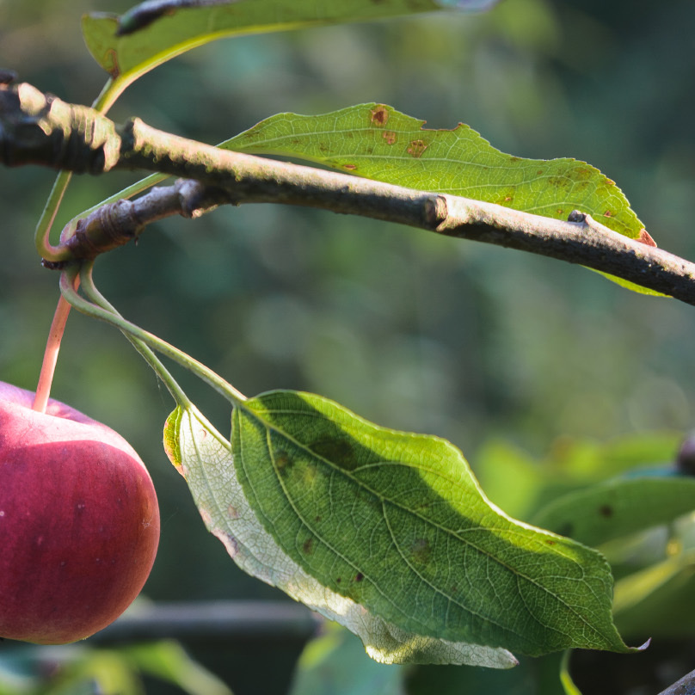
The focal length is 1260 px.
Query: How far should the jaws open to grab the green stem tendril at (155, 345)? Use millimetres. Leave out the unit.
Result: 2
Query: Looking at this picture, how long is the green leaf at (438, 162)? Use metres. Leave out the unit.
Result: 0.062
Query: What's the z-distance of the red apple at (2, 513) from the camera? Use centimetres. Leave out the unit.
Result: 19.8
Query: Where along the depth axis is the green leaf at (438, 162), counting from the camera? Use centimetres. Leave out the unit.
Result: 18.8
